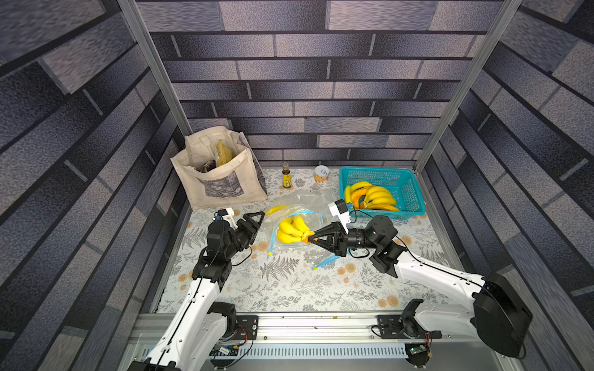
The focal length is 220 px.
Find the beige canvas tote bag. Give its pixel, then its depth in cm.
(217, 167), 85.1 cm
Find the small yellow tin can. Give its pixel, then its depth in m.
(321, 172), 1.137 m
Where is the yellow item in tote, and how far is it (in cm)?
(225, 154), 96.9 cm
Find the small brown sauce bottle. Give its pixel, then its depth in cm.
(286, 173), 107.5 cm
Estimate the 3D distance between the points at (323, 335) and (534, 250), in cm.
68.1
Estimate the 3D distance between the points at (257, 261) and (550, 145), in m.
0.98
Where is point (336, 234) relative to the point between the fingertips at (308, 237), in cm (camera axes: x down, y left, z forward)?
-1.3, -7.6, -2.6
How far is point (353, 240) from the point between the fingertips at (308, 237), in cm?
12.6
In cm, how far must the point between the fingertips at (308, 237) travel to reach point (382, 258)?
20.6
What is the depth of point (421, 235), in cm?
97.3
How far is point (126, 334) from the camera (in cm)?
71.9
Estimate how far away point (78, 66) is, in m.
0.55
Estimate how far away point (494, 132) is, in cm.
78.0
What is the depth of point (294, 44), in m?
0.81
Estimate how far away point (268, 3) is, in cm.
72.1
